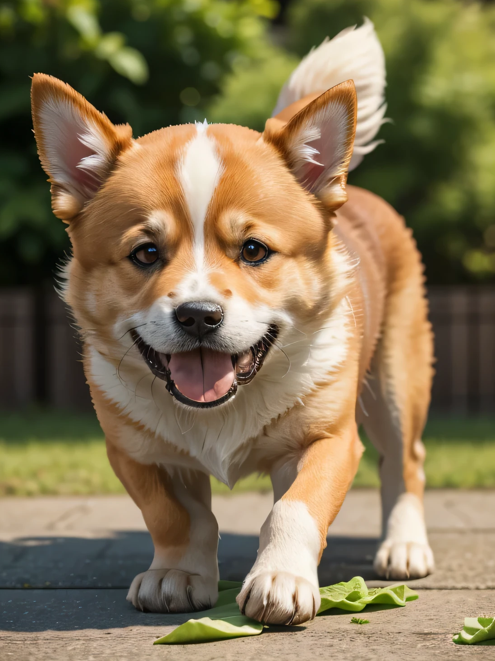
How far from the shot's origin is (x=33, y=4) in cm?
1053

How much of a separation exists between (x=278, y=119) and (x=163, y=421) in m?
1.47

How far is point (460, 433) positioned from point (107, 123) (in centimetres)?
679

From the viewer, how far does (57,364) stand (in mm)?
12307

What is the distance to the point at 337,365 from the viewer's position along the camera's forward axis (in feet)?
10.5

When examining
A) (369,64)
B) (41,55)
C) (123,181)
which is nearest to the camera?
(123,181)

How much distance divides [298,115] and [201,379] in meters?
1.00

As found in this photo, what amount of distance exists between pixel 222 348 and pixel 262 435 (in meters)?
0.49

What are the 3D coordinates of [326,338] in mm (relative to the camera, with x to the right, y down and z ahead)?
(289, 31, 3188)

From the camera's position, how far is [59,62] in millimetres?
11073

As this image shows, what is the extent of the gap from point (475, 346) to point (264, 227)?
9922 millimetres

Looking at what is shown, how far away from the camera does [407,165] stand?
1150 centimetres

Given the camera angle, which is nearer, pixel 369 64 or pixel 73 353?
pixel 369 64

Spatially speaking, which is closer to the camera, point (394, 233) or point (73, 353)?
point (394, 233)

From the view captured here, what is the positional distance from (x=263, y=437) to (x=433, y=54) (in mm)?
9831

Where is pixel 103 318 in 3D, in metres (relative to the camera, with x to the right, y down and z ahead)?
(-0.50, -0.04, 3.01)

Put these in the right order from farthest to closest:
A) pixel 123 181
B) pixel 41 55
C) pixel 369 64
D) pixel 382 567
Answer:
1. pixel 41 55
2. pixel 369 64
3. pixel 382 567
4. pixel 123 181

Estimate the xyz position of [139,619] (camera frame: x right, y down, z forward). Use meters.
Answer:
(-0.36, 0.95, 2.86)

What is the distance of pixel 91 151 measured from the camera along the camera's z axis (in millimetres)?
3108

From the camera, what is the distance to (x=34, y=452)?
293 inches

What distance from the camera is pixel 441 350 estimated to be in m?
12.3

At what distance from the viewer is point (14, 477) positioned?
6.16m
